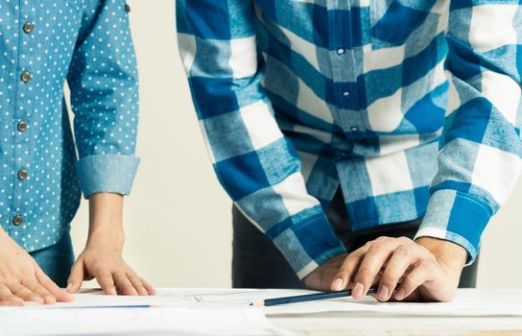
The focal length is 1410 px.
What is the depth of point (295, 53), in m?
2.221
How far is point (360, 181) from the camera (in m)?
2.275
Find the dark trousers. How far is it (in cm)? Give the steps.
Location: (276, 268)
Edge pixels: (232, 256), (476, 262)
Apparent span = sqrt((476 - 232)**2 + (262 - 256)**2) = 244 px
Actual span ~ 40.8 cm
Distance = focal length * actual span / apparent span = 1410 * 40.8 / 244 = 235.8 cm
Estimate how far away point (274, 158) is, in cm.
215.4
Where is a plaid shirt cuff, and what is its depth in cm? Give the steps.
Location: (456, 220)
Edge pixels: (428, 205), (482, 232)
Apparent span = sqrt((482 - 428)**2 + (232 - 205)**2) = 60 px
Actual span ~ 8.3 cm
Distance = focal length * actual span / apparent span = 1410 * 8.3 / 60 = 195.1 cm
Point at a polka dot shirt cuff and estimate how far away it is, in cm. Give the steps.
Location: (106, 174)
Edge pixels: (78, 176), (136, 170)
Apparent span = sqrt((136 - 78)**2 + (176 - 170)**2) = 58 px
Actual span ~ 9.2 cm
Distance = focal length * actual span / apparent span = 1410 * 9.2 / 58 = 223.7 cm
